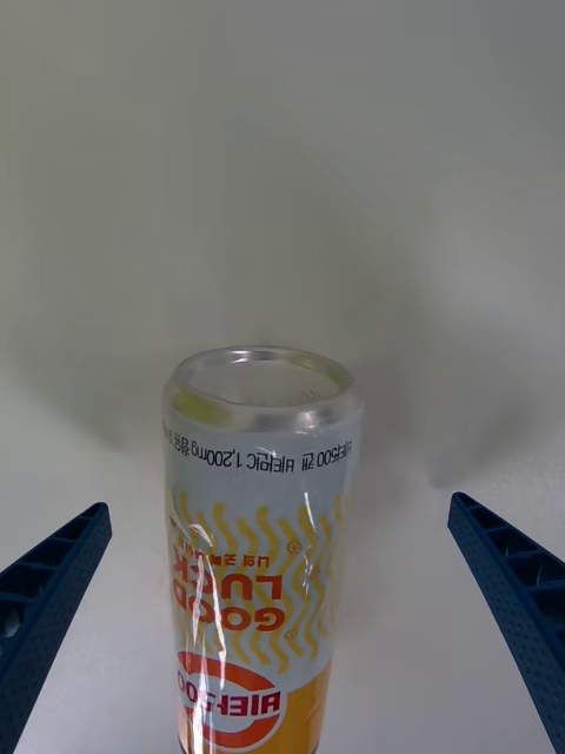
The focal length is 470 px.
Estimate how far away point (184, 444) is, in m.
0.104
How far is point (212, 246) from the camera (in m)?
0.137
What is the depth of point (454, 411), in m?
0.141
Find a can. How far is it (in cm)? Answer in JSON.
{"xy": [260, 554], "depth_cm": 11.0}
